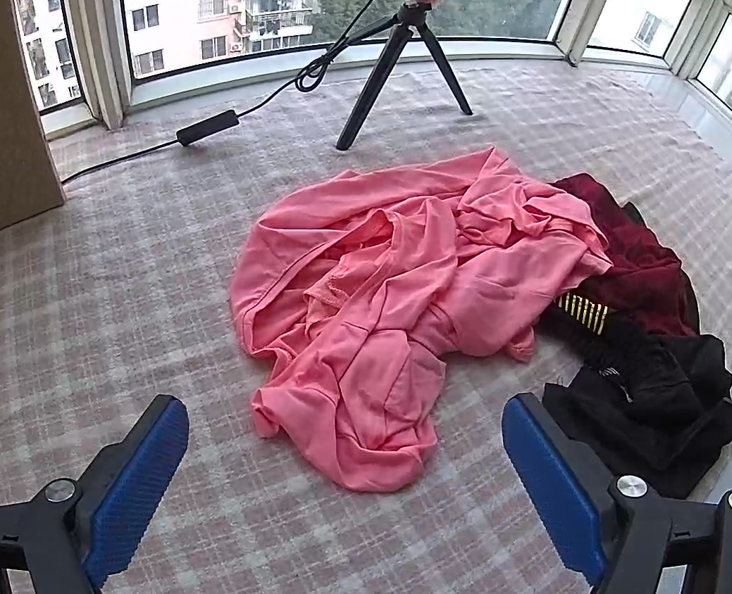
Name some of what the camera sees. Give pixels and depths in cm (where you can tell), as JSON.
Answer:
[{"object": "plaid-covered platform", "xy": [72, 326], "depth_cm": 29.7}, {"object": "pink garment", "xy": [387, 306], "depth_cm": 32.3}, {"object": "tripod", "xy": [394, 81]}]

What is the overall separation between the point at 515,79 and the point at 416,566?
73.8 cm

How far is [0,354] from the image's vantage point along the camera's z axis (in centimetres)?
26.6

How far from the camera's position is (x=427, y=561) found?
0.253 m

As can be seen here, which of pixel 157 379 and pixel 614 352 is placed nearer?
pixel 157 379

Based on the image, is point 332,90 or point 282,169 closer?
point 282,169

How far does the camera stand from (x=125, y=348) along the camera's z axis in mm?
298

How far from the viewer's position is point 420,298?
321 millimetres

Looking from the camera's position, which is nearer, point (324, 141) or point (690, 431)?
point (690, 431)

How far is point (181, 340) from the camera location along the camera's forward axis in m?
0.311

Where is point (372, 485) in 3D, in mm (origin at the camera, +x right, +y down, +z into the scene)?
(5, 128, 272)

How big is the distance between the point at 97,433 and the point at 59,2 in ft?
1.522

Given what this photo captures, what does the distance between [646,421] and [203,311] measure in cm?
38.1

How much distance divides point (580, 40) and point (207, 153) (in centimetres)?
82.6

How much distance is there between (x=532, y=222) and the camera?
38.7 cm

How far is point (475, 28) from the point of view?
2.233 feet

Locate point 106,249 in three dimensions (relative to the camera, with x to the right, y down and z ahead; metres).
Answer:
(-0.238, -0.042, 0.343)

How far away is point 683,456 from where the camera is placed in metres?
0.281
